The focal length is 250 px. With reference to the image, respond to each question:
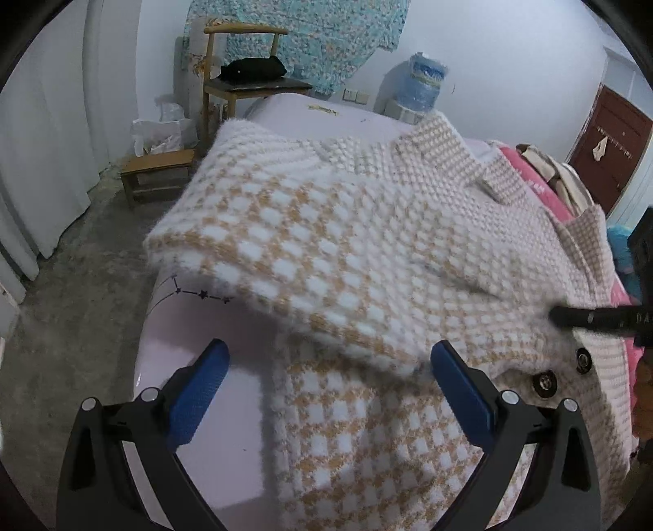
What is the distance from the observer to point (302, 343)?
0.111 metres

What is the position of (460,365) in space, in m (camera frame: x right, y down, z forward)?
(0.052, 0.035, 0.083)

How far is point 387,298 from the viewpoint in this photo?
12.0cm

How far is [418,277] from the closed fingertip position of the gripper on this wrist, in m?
0.068

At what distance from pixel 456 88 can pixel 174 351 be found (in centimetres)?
195.6

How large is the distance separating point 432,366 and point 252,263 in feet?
0.293

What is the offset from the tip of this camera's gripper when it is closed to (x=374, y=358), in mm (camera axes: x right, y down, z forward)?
(21, 1, -27)

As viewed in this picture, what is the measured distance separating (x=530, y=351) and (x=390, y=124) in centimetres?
48.5

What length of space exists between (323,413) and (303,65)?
1724mm

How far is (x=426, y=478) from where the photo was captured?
79 millimetres

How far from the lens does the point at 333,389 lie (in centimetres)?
10.2

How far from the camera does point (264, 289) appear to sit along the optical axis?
0.307 ft

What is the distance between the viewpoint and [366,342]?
0.335 ft

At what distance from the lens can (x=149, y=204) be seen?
0.811 m

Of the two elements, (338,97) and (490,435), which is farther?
(338,97)

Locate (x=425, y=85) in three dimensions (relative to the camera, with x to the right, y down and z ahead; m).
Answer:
(0.614, -1.176, 1.145)

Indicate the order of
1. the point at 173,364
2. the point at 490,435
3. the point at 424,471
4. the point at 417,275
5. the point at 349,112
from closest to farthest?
the point at 490,435
the point at 424,471
the point at 173,364
the point at 417,275
the point at 349,112

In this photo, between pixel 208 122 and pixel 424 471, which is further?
pixel 208 122

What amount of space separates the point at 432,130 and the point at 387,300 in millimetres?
299

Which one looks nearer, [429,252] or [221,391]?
[221,391]

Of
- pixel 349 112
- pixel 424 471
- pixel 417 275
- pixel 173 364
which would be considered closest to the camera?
pixel 424 471

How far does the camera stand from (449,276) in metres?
0.151

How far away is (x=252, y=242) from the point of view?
0.318 feet

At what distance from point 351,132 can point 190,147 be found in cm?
120.5

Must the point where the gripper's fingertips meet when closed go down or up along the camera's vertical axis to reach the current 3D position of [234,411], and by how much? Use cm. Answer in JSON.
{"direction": "down", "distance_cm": 2.7}

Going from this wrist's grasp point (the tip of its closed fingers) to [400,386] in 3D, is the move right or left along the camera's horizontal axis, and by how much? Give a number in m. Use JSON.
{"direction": "right", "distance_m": 0.036}

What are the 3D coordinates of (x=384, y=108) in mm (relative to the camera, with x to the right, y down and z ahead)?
(409, -1175, 1457)
